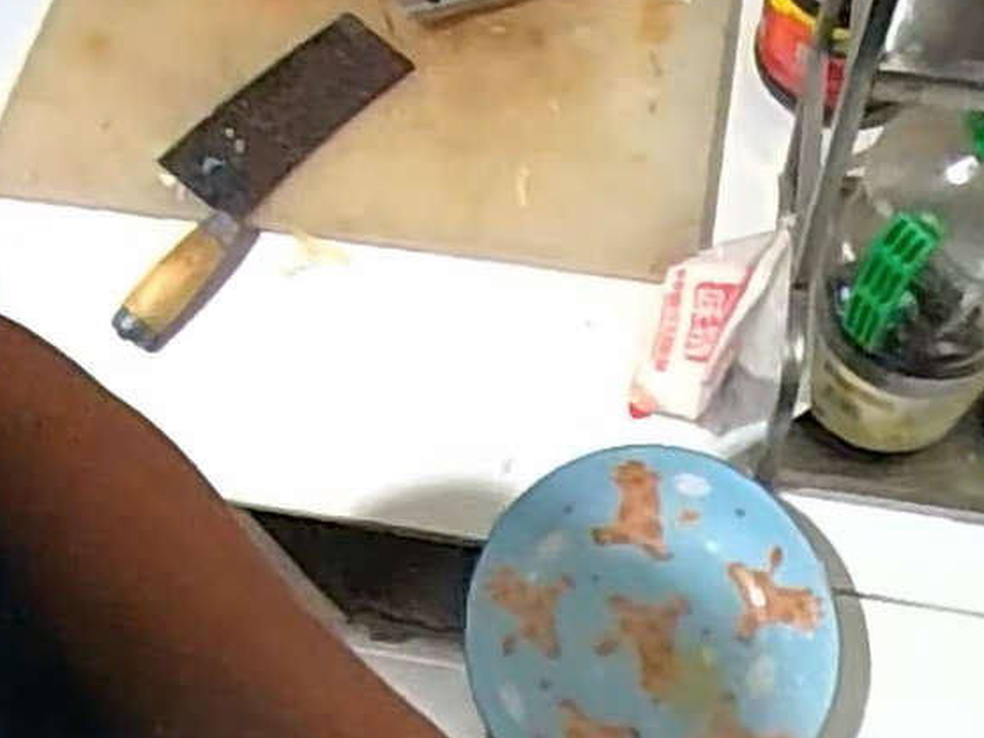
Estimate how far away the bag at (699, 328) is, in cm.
72.0
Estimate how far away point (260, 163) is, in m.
0.843
